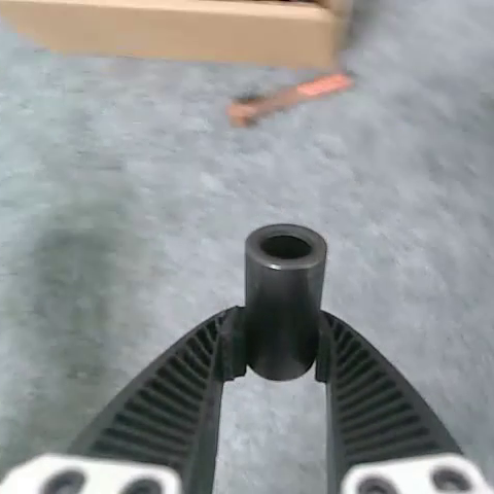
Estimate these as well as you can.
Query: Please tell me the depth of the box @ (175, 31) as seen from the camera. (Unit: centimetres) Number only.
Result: 24.9
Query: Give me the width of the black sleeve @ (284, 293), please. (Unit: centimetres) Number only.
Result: 1.9
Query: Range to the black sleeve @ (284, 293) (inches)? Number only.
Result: 4.3
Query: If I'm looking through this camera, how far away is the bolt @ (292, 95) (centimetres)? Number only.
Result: 27.6
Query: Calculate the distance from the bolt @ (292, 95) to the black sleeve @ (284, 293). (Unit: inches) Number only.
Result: 7.6
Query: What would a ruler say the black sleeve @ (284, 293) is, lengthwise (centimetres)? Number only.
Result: 4.1
